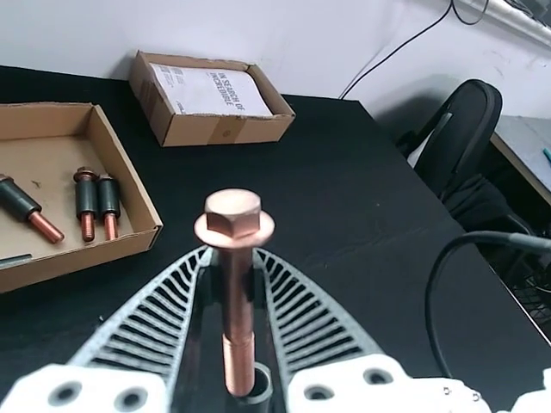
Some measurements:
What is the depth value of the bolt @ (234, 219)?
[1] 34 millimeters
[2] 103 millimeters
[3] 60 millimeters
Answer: [2] 103 millimeters
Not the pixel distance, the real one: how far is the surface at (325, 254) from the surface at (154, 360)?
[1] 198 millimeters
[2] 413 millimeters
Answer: [2] 413 millimeters
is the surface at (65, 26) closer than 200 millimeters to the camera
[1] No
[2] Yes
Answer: [1] No
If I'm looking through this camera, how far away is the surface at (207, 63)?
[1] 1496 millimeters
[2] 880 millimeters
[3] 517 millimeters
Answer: [3] 517 millimeters
